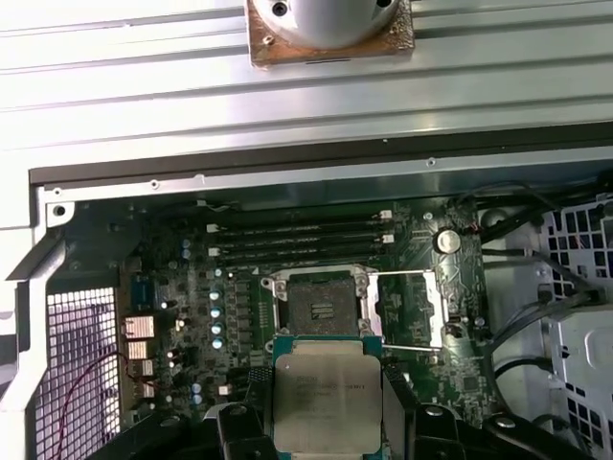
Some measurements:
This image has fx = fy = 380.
The distance from point (314, 124) to the cpu at pixel (326, 391) is 26.9 cm.
The distance between the camera and point (105, 313) comes out to 28.4 cm.
Along the camera's viewing axis, the cpu at pixel (326, 391) is 15.1 cm out.
From the lens, point (314, 124) is about 36.2 cm away.
For point (123, 381) versus point (24, 343), closer to the camera is point (24, 343).
Point (438, 282) has a depth from the camera of 32.4 cm.
The range from the camera to point (467, 160) is 18.6 cm.
